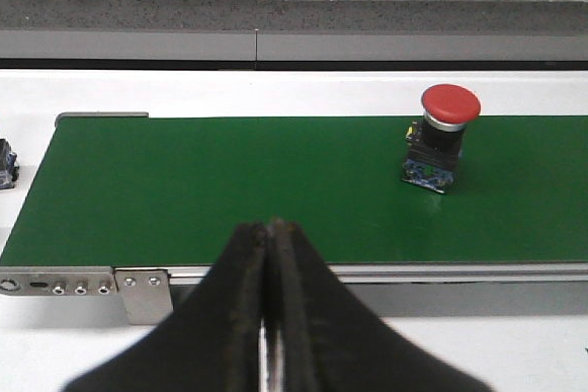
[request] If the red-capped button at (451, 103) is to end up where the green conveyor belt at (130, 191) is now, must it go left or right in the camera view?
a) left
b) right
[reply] a
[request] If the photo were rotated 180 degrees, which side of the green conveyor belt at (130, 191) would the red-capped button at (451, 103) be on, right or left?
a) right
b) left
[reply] b
